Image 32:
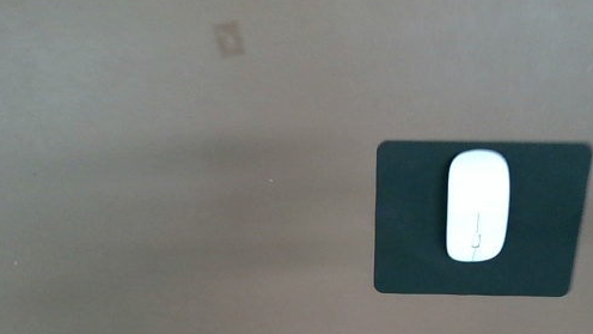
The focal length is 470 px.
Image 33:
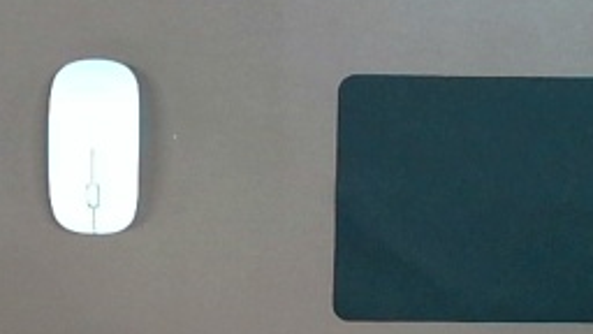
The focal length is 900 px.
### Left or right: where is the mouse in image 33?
left

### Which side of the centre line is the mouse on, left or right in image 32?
right

